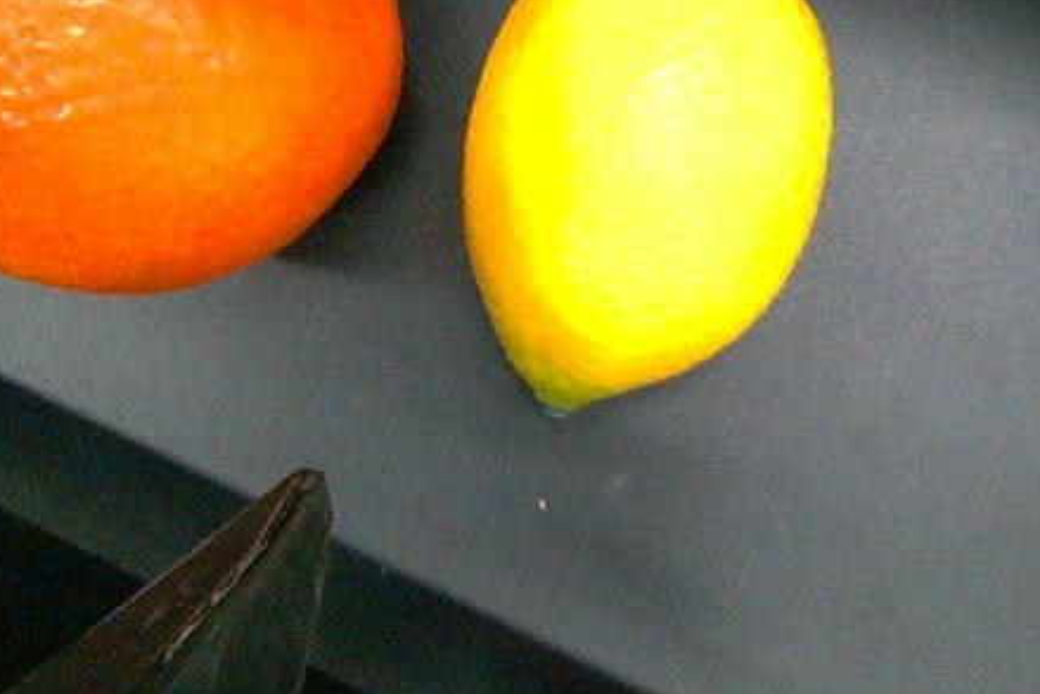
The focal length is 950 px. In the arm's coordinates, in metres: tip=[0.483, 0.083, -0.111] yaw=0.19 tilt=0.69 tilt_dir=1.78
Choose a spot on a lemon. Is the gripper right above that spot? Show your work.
Lemon: at (645, 143)
Spot straight below the gripper: (665, 480)
Gap right in the picture ≈ -0.007 m
Gap up in the picture ≈ 0.050 m
Picture right, in the arm's axes = (cos(yaw), sin(yaw)) = (cos(0.19), sin(0.19)) = (0.982, 0.189)
Picture up, in the arm's axes = (-sin(yaw), cos(yaw)) = (-0.189, 0.982)
Move = gap right · picture right + gap up · picture up = -0.007 · (0.982, 0.189) + 0.050 · (-0.189, 0.982) = (-0.016, 0.048) m
Target = tip + move = (0.483, 0.083) + (-0.016, 0.048) = (0.467, 0.131) m
Distance to move = √((-0.016)² + 0.048²) = 0.051 m
Lined up (within 0.02 m)? 0.051 ≥ 0.02, so no
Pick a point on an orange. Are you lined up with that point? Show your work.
Orange: at (136, 34)
Spot straight below the gripper: (665, 480)
Gap right in the picture ≈ -0.073 m
Gap up in the picture ≈ 0.057 m
Picture right, in the arm's axes = (cos(yaw), sin(yaw)) = (cos(0.19), sin(0.19)) = (0.982, 0.189)
Picture up, in the arm's axes = (-sin(yaw), cos(yaw)) = (-0.189, 0.982)
Move = gap right · picture right + gap up · picture up = -0.073 · (0.982, 0.189) + 0.057 · (-0.189, 0.982) = (-0.082, 0.042) m
Target = tip + move = (0.483, 0.083) + (-0.082, 0.042) = (0.401, 0.125) m
Distance to move = √((-0.082)² + 0.042²) = 0.092 m
Lined up (within 0.02 m)? 0.092 ≥ 0.02, so no
